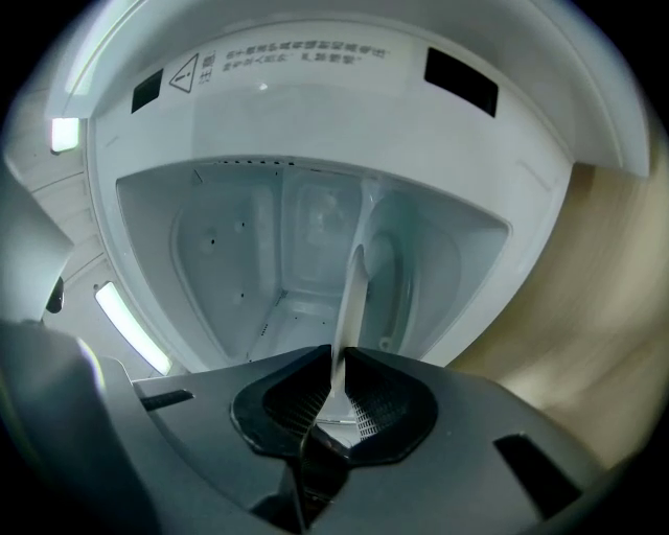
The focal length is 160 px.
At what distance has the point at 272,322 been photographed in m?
0.326

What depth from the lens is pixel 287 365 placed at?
73 millimetres

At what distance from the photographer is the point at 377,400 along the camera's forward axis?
0.069 meters

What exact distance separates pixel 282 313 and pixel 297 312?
0.035 m

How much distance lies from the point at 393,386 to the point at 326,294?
0.351 metres

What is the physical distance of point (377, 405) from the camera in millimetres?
68

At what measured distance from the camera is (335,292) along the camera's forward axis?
1.330 feet

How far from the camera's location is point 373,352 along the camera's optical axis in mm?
92

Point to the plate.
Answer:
(353, 297)

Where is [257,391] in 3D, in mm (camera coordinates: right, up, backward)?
(-31, -49, -49)

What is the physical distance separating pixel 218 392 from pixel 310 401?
5.8cm

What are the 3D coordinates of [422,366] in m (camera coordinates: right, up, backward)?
(0.046, -0.052, -0.069)

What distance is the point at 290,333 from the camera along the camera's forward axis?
12.68 inches

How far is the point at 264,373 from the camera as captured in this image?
0.062 meters
